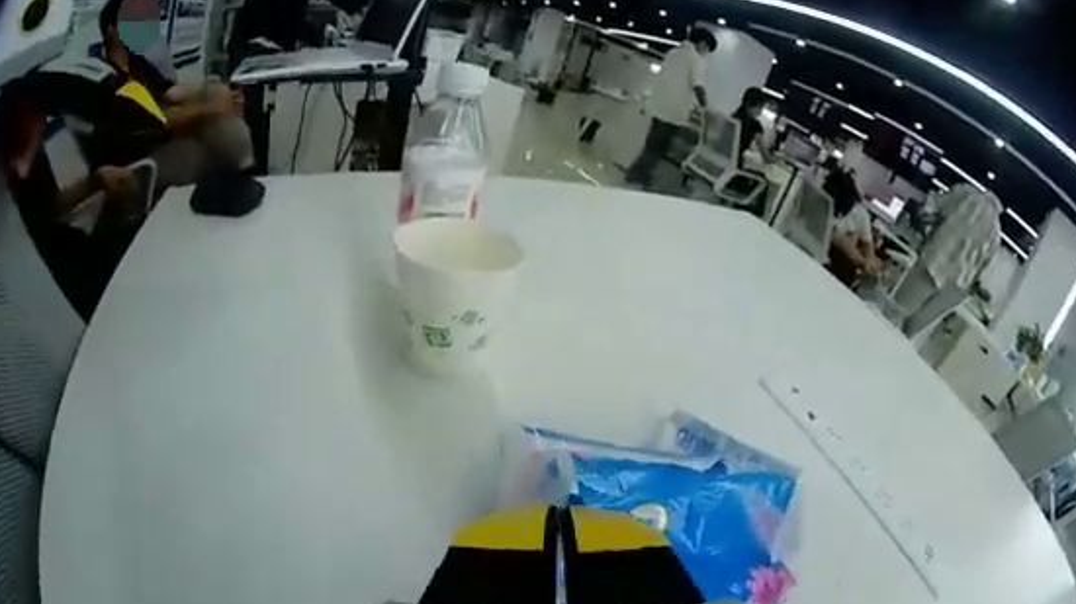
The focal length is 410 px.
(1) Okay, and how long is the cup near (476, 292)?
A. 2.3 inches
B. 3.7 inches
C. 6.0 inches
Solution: B
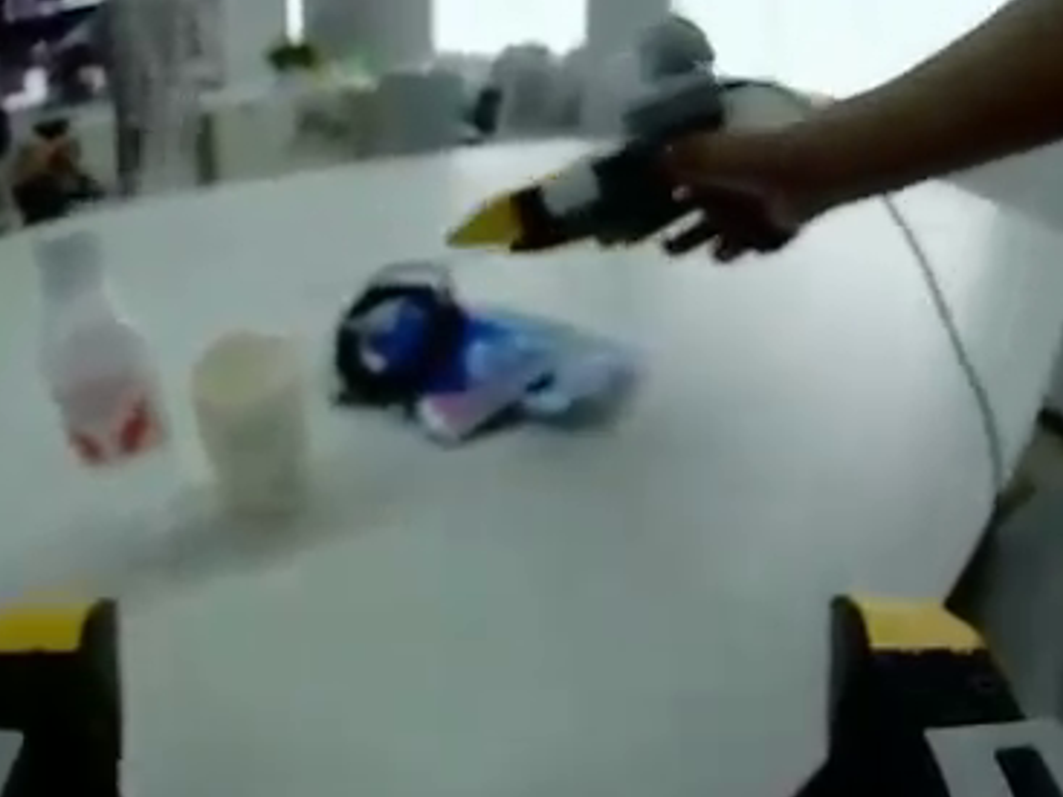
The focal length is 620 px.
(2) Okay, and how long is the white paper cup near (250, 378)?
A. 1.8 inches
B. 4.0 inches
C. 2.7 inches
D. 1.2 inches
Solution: B
